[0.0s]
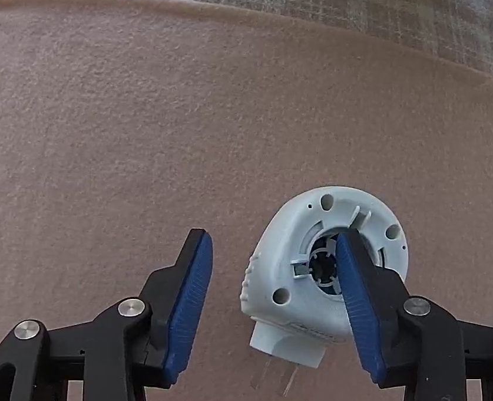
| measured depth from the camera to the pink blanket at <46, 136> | 162mm |
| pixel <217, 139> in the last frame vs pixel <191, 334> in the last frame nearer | Pixel <191, 334> in the last frame |
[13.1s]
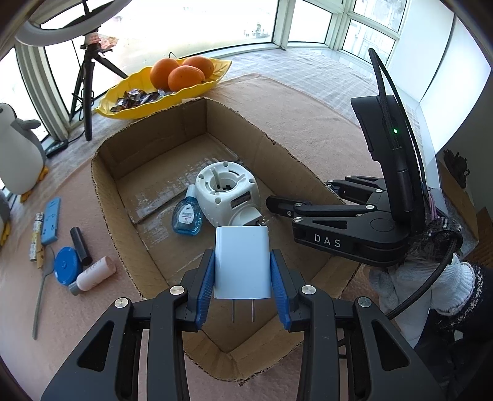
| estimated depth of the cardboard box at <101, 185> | 155mm |
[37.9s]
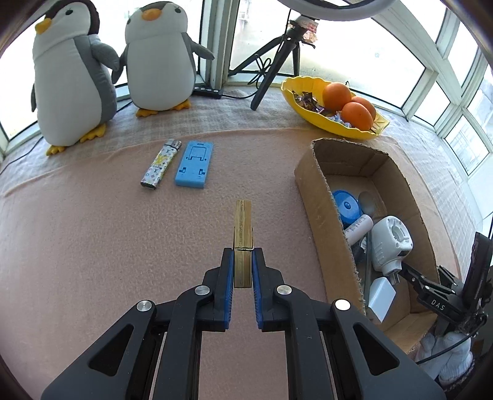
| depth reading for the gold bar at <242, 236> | 122mm |
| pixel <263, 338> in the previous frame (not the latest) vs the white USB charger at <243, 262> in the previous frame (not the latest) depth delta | 21mm |
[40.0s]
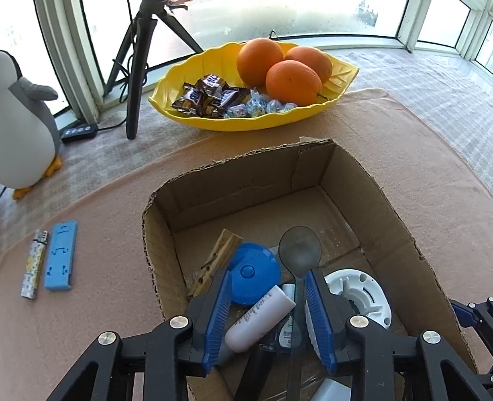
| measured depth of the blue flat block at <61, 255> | 202mm |
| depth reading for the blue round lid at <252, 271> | 179mm |
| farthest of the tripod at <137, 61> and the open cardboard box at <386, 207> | The tripod |
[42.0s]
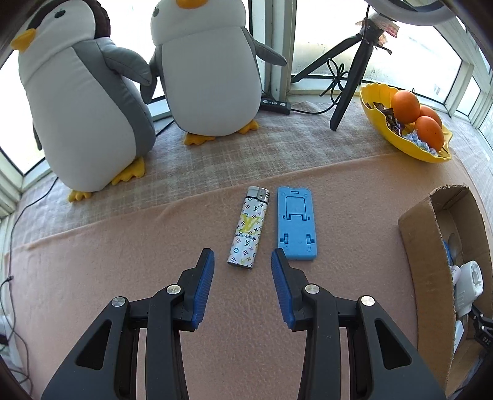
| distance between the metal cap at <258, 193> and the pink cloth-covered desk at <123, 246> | 158mm |
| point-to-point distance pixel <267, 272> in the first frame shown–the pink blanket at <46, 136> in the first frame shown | 128mm |
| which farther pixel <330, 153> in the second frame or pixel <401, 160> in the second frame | Pixel <330, 153> in the second frame |
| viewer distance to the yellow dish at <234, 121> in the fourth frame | 236mm |
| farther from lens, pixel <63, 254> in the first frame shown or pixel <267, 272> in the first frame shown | Pixel <63, 254> in the first frame shown |
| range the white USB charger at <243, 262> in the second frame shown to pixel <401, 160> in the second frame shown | 109mm |
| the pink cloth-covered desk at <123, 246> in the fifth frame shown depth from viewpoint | 177mm |
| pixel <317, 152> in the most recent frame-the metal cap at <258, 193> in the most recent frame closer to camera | The metal cap at <258, 193> in the most recent frame |
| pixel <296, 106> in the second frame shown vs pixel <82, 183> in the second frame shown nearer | Pixel <82, 183> in the second frame shown |
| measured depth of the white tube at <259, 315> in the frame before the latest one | 150mm |
